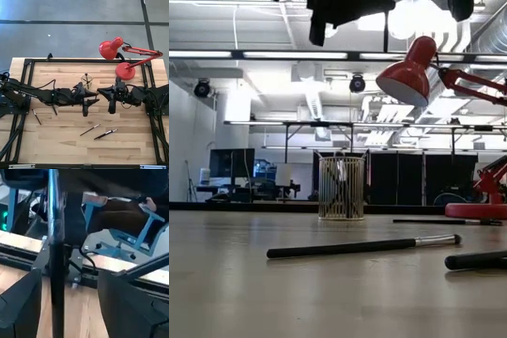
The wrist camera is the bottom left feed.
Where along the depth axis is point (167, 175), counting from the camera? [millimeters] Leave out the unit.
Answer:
122
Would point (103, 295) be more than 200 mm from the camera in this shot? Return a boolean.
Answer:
false
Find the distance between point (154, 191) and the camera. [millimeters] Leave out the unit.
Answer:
124
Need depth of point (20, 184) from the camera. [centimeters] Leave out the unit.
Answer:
17.3
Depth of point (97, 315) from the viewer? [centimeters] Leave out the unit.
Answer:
48.0
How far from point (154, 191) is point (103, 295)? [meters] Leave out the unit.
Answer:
0.066
